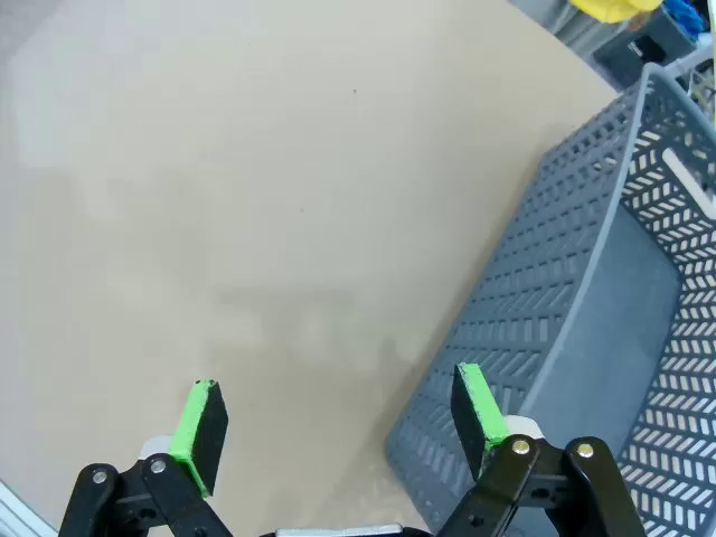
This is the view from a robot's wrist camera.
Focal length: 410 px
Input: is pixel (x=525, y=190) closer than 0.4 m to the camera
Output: yes
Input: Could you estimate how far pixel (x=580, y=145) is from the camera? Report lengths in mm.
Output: approximately 231 mm
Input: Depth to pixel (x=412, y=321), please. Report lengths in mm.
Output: approximately 262 mm
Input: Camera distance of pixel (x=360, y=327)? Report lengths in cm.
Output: approximately 25.5 cm
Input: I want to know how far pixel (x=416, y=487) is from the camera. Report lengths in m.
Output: approximately 0.182 m
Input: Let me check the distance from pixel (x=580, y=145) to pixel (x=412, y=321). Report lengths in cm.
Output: approximately 16.2 cm
